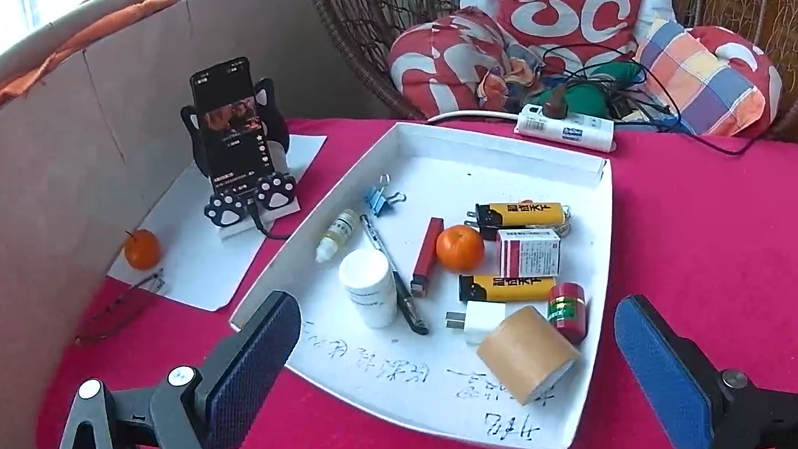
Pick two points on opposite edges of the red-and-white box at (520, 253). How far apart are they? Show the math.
Physical size: about 5.0 cm
Opposite edges: (498, 253), (559, 253)
Size in the image = 559 - 498 = 61 px
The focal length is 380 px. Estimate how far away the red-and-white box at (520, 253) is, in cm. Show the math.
Distance from the camera = focal length * physical size / size in the image = 380 * 5.0 / 61 = 31.1 cm
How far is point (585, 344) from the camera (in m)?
0.25
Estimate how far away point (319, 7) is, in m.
0.48
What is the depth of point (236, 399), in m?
0.07
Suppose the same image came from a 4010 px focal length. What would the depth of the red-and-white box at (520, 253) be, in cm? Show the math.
Distance from the camera = focal length * physical size / size in the image = 4010 * 5.0 / 61 = 328.7 cm
